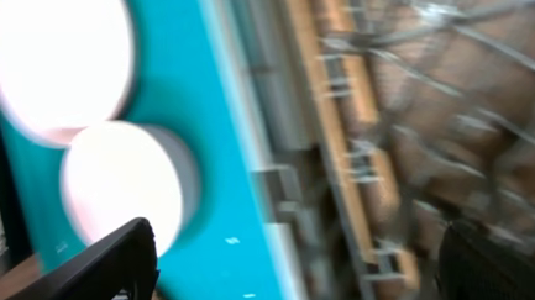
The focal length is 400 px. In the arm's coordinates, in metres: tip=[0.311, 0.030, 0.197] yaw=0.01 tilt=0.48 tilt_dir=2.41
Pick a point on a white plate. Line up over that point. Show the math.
White plate: pixel (58, 36)
Going straight down, the gripper lands at: (398, 115)
Offset right in the image ≈ -0.329 m
Offset up in the image ≈ 0.057 m
Image right, in the arm's axes = (cos(yaw), sin(yaw)) = (cos(0.01), sin(0.01)) = (1.000, 0.010)
Image up, in the arm's axes = (-sin(yaw), cos(yaw)) = (-0.010, 1.000)
Move = offset right * image right + offset up * image up = -0.329 * (1.000, 0.010) + 0.057 * (-0.010, 1.000) = (-0.330, 0.054) m
Goal = tip + move = (0.311, 0.030) + (-0.330, 0.054) = (-0.019, 0.084) m
Distance to move = sqrt((-0.330)^2 + 0.054^2) = 0.334 m
Lined up to begin with (within 0.02 m)? 0.334 >= 0.02, so no
